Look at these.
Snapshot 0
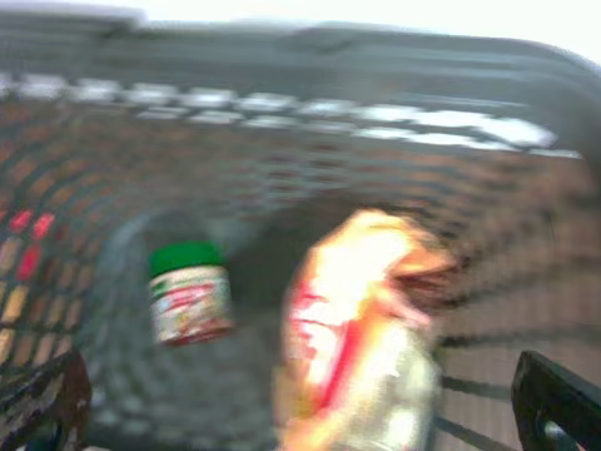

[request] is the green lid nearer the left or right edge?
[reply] left
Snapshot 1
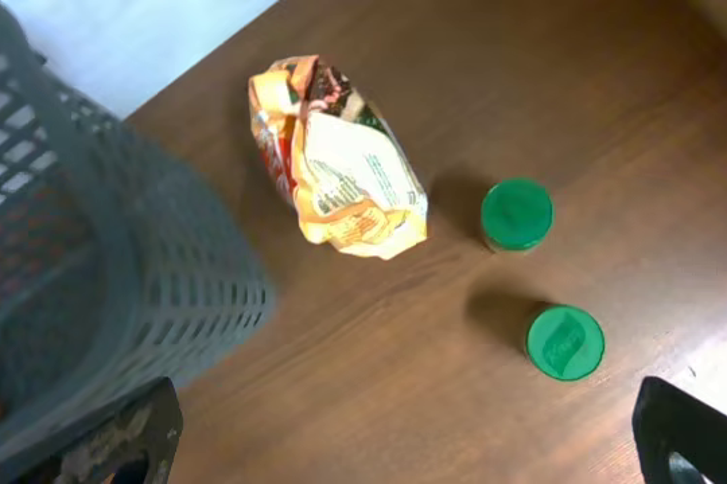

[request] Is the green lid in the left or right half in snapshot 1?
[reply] right
